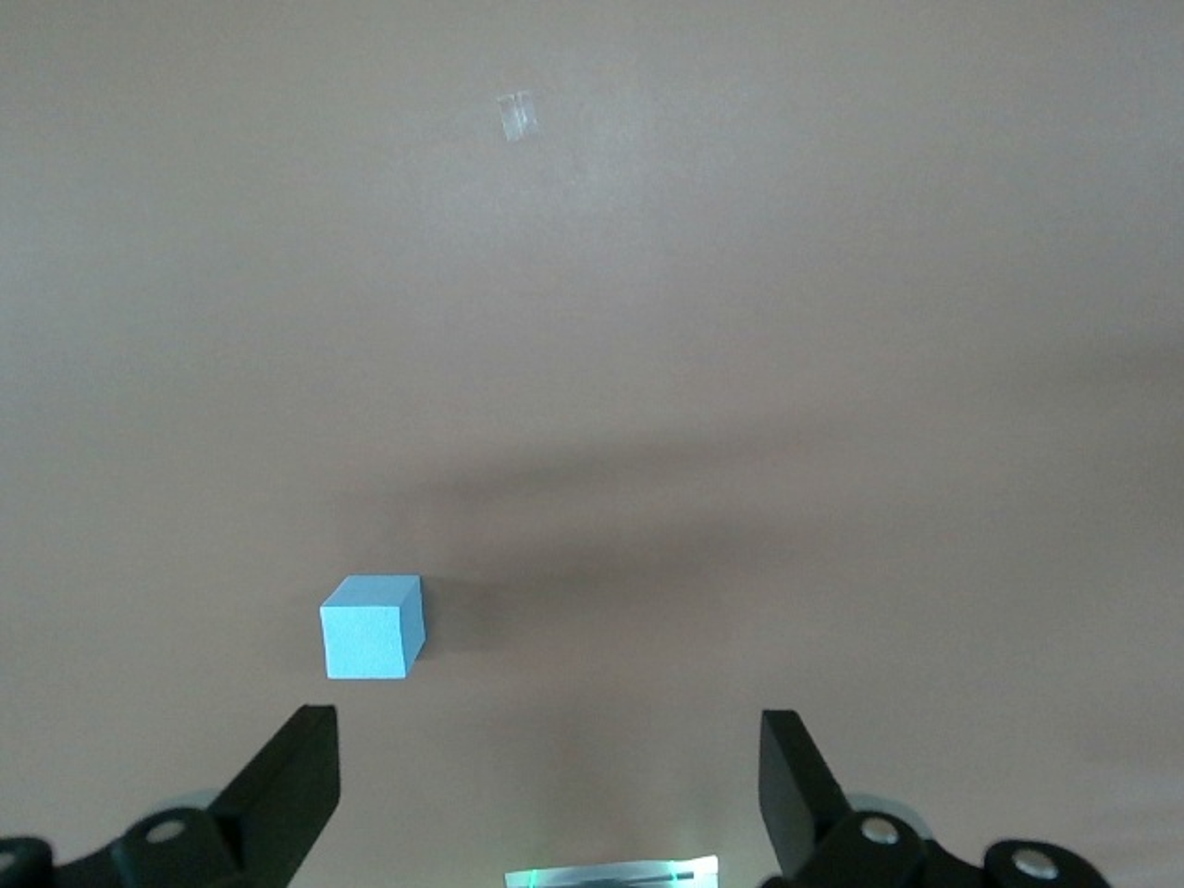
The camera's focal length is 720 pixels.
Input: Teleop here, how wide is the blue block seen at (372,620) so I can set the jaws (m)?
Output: around 0.080 metres
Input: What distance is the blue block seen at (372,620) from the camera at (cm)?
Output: around 52.4 centimetres
